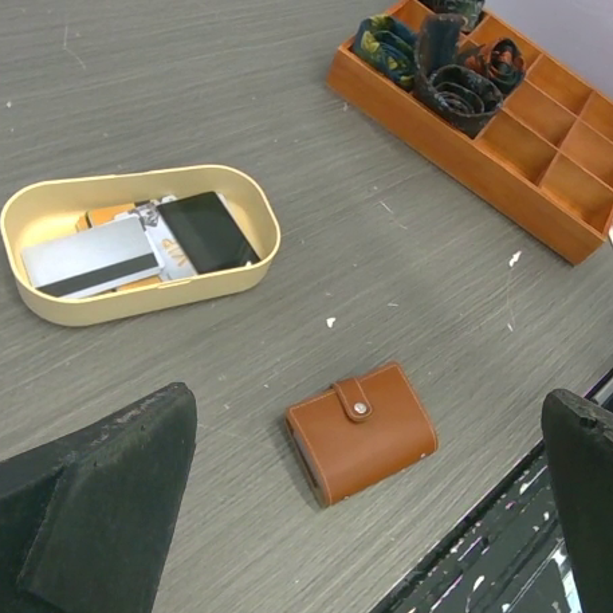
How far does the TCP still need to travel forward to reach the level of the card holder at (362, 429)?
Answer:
Approx. 13cm
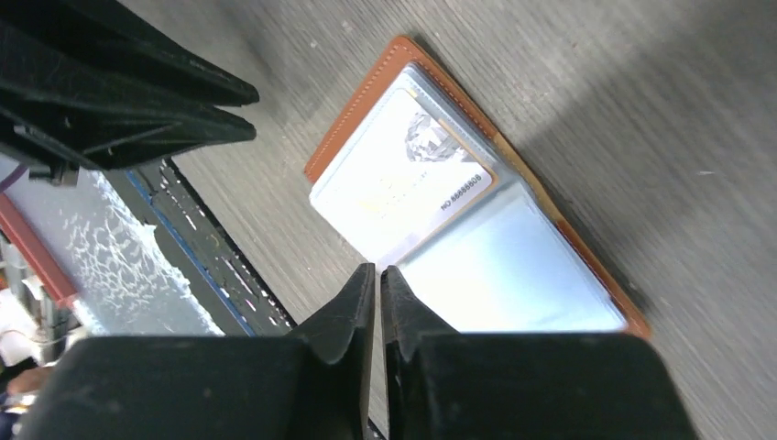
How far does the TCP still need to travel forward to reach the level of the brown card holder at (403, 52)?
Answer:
Approx. 8cm
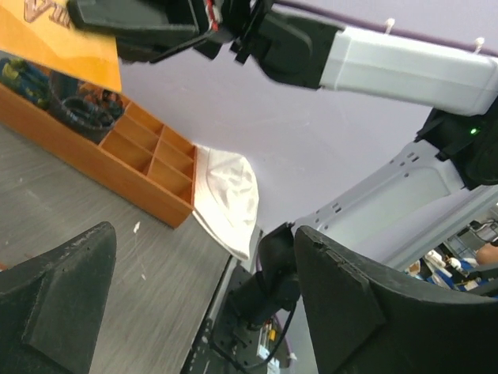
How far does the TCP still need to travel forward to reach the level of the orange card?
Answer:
Approx. 5cm
